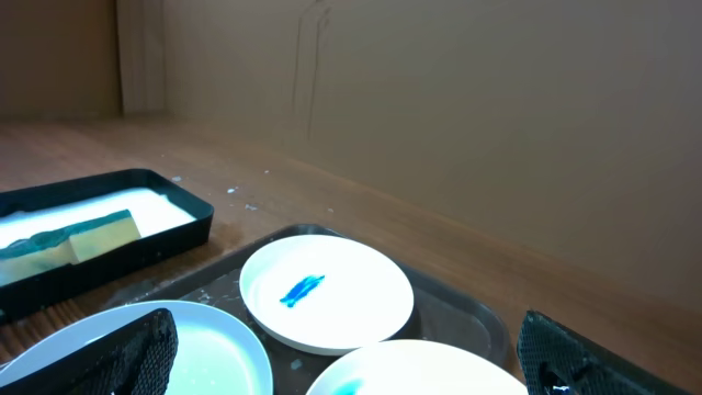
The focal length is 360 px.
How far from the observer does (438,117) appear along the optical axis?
1.953 feet

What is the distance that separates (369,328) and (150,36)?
0.931m

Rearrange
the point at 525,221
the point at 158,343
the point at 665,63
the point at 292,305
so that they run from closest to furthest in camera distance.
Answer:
the point at 158,343
the point at 292,305
the point at 665,63
the point at 525,221

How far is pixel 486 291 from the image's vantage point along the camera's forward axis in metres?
0.450

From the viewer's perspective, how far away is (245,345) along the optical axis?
303 mm

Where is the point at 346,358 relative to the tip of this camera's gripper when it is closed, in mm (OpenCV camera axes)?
(-1, 100, 200)

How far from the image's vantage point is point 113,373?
0.070 m

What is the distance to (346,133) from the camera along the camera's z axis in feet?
2.306

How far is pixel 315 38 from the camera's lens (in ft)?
2.238

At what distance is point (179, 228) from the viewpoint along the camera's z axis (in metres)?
0.402

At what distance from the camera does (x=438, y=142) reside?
1.994 ft

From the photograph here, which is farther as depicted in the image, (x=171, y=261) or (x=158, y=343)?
(x=171, y=261)

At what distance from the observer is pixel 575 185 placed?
513mm

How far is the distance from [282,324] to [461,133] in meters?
0.413

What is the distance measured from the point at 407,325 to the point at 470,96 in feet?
1.218

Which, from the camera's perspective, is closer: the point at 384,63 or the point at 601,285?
the point at 601,285

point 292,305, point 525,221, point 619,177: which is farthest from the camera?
point 525,221

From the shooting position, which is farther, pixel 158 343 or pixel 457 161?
pixel 457 161

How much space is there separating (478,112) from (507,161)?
8.9cm

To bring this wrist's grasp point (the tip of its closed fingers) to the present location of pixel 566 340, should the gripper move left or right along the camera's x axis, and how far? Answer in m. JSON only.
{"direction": "right", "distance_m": 0.047}

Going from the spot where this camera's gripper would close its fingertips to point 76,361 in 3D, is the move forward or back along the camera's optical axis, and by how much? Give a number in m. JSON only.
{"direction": "back", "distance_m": 0.031}

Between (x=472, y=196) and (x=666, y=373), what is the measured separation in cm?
32.1

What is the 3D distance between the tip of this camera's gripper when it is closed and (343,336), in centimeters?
26.6

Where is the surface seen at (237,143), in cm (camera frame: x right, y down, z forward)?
(-25.5, -12.3, 82.3)

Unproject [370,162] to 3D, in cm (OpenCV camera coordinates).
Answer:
(4.3, -6.4, 69.2)

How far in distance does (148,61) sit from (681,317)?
1.182m

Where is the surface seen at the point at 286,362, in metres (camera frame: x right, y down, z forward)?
(-0.053, 0.144, 0.306)
